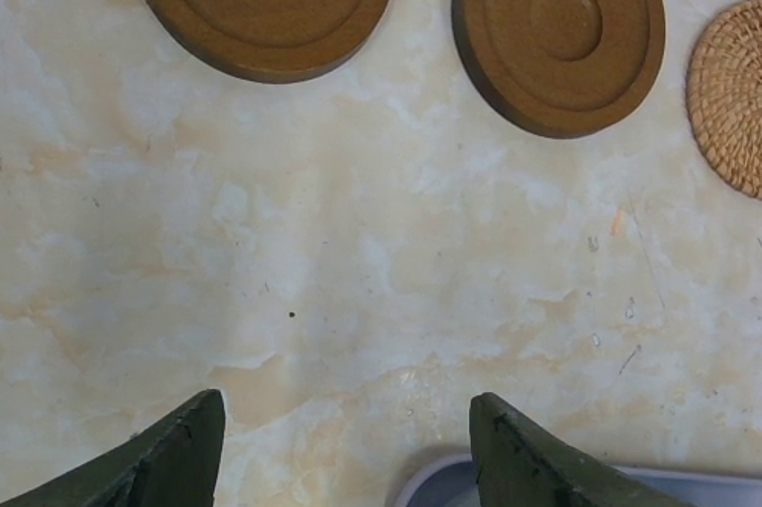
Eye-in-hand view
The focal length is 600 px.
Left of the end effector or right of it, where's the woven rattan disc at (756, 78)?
right
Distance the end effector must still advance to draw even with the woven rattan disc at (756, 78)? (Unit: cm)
around 22.4 centimeters
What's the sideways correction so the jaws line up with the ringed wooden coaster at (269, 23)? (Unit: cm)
3.4 centimeters to the left
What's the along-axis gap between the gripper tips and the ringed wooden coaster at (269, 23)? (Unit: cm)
around 17.4 centimeters
